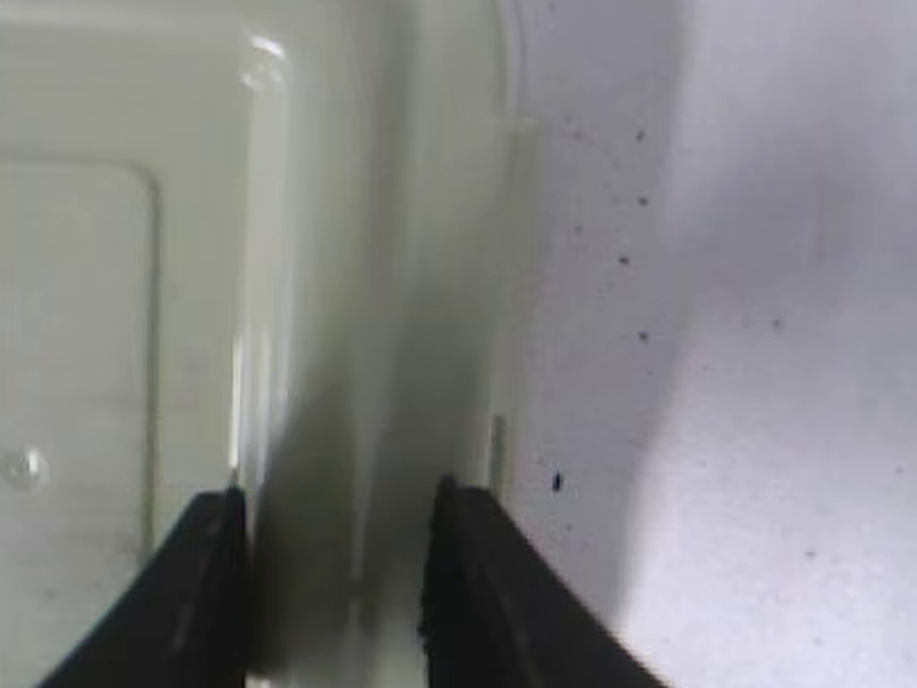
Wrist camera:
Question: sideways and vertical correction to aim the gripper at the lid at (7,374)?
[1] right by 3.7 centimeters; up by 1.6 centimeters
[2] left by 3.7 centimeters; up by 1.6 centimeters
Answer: 2

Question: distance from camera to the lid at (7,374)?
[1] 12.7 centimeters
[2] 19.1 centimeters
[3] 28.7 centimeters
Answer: 1

